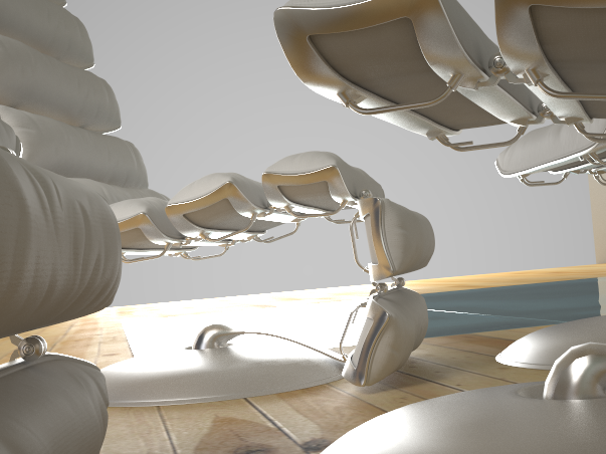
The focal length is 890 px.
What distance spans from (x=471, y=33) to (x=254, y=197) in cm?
81

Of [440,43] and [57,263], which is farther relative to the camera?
[440,43]

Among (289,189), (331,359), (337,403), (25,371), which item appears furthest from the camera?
(331,359)

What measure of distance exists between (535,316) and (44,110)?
153 cm

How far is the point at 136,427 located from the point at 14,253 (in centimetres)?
84

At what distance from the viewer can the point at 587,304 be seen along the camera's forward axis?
290 cm

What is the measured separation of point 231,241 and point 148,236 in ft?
1.28

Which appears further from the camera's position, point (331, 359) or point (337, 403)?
point (331, 359)

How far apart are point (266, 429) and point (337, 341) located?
1.20 meters

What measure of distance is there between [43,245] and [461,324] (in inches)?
83.2

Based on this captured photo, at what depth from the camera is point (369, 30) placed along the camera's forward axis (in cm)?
65

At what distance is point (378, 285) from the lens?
4.85ft

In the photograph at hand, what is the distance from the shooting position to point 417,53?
0.68 m

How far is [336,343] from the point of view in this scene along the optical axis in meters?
2.28

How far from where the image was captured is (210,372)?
4.90ft

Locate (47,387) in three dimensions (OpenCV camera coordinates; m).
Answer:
(-0.20, 0.13, 0.70)

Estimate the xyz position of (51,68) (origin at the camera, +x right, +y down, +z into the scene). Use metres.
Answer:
(-0.48, -0.30, 1.71)

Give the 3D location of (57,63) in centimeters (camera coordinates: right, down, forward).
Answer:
(-48, -32, 176)

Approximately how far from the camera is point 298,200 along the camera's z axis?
1475mm

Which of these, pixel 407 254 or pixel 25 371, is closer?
pixel 25 371

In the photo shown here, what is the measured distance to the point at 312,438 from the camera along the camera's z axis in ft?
3.47

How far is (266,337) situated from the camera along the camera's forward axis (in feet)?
8.62

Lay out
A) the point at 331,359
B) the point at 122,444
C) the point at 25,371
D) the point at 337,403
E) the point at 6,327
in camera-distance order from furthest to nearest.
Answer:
1. the point at 331,359
2. the point at 337,403
3. the point at 122,444
4. the point at 25,371
5. the point at 6,327
